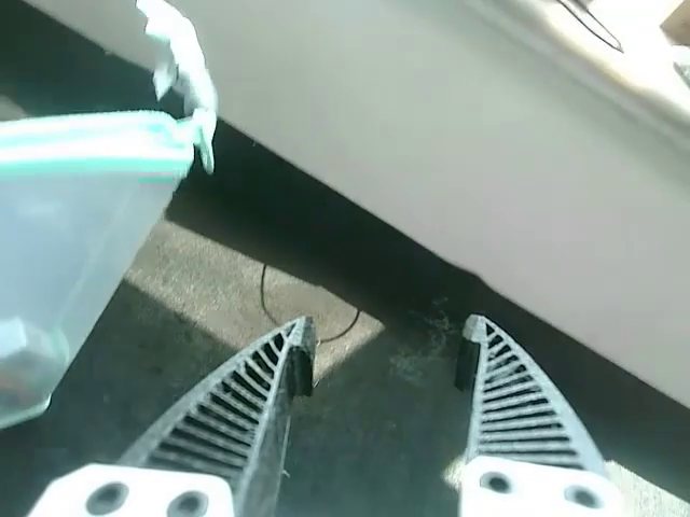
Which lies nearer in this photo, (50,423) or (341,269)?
(50,423)

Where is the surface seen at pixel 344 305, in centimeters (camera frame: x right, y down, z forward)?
(-1.5, 4.5, 47.0)

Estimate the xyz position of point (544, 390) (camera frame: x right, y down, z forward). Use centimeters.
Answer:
(3.8, 2.7, 10.1)

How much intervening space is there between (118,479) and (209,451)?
17 mm

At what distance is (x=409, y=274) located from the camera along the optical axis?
1.697 ft

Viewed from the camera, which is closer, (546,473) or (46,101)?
(546,473)

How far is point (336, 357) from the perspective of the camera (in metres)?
0.44

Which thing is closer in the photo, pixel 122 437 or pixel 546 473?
pixel 546 473

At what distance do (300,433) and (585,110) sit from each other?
341 millimetres

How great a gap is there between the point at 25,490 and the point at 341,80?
1.229ft

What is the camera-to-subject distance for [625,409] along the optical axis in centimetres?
51.5

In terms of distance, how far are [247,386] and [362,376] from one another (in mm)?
333

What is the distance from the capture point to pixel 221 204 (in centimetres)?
48.8

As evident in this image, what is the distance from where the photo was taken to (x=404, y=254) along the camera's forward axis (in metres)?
0.53

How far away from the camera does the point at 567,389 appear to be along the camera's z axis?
0.51m

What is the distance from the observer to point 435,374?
1.513 ft

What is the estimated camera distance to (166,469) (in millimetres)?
82
